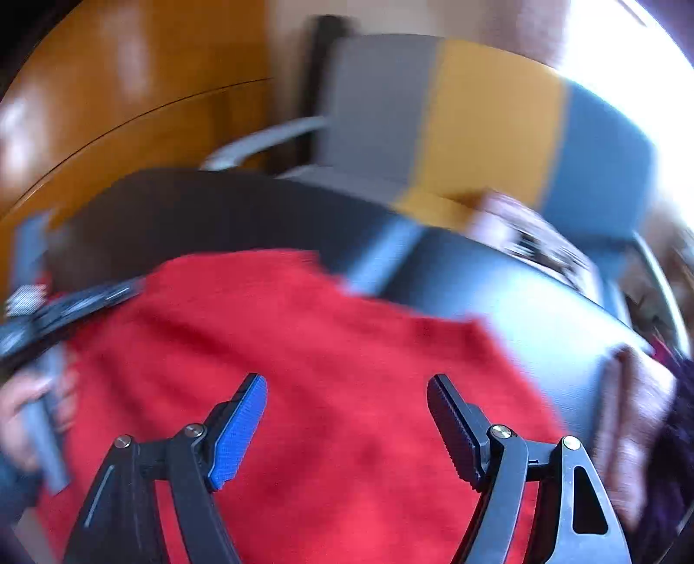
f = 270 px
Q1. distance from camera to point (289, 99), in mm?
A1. 1024 millimeters.

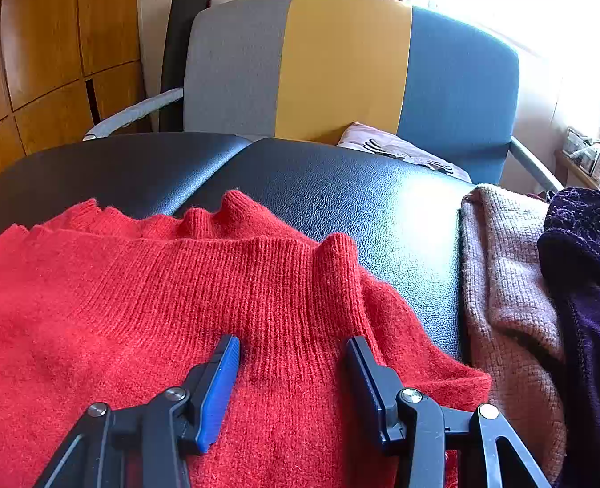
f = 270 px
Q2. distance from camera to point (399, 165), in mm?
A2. 305 millimeters.

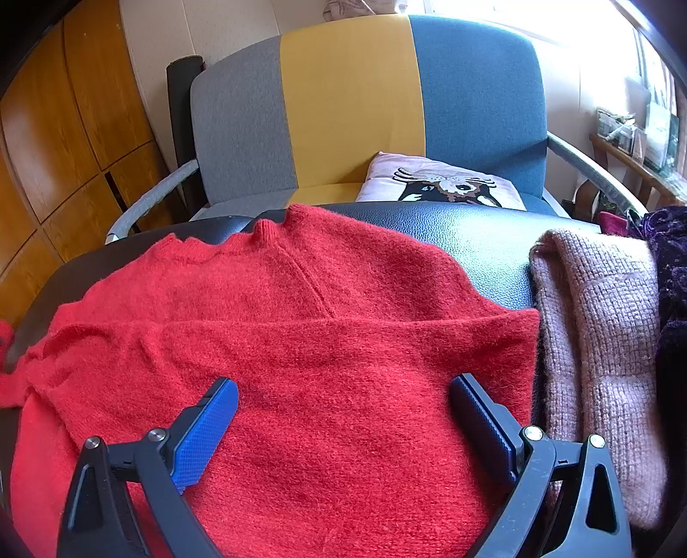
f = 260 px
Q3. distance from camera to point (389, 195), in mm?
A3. 511 millimeters.

